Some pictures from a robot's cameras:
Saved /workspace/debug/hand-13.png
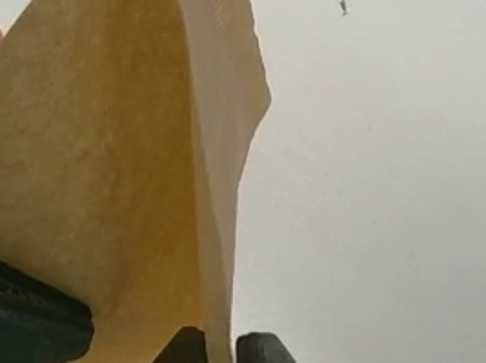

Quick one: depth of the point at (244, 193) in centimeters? 46.4 cm
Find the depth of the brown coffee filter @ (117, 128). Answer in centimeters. 13.0 cm
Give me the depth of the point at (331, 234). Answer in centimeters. 45.5 cm
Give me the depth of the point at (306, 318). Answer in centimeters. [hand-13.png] 43.7 cm
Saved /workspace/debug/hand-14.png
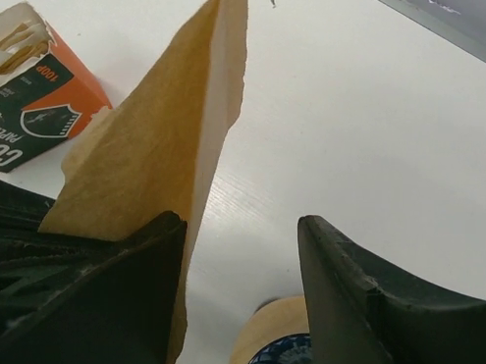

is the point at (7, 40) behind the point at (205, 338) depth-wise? nope
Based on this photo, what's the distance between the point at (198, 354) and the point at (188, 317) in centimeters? 3.7 cm
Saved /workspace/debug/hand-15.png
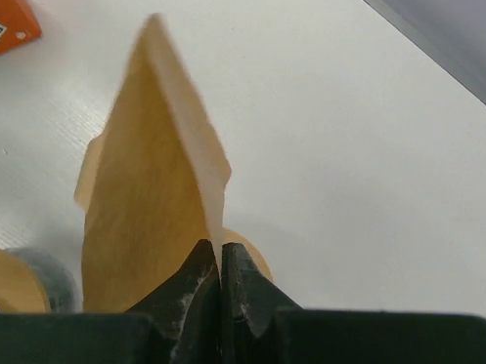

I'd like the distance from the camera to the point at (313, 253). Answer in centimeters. 41.8 cm
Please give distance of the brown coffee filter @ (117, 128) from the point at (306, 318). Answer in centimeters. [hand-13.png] 32.7 cm
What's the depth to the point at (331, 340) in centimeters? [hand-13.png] 43.2 cm
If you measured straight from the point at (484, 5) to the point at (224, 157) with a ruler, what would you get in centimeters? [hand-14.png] 32.6 cm
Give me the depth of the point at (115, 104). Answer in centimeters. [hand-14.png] 42.2 cm
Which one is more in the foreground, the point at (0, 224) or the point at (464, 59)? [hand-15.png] the point at (0, 224)
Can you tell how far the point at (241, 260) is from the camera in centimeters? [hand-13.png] 44.8 cm
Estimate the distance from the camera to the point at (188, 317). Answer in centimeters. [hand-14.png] 39.2 cm
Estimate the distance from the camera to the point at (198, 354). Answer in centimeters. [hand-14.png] 38.6 cm
